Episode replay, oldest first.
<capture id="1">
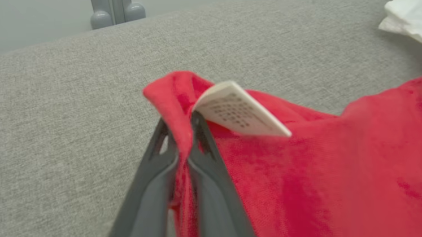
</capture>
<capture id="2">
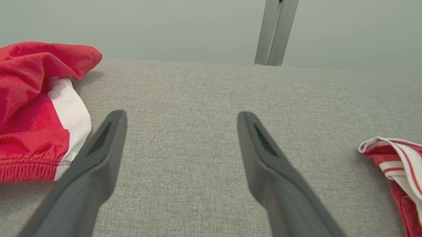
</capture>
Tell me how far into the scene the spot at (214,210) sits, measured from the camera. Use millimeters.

221

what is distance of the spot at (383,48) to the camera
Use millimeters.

777

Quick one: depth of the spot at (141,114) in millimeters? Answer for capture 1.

160

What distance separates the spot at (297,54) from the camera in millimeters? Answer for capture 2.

775

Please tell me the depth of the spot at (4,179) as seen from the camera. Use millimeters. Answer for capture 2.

181

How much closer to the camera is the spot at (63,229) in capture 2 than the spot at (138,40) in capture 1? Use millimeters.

156

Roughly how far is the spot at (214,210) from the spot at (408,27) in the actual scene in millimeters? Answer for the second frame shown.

782

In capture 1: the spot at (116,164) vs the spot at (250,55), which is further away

spot at (250,55)

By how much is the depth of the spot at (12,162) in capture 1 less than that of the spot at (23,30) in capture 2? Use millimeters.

546

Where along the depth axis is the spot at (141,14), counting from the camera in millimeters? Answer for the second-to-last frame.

533

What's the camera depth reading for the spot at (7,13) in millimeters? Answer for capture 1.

405

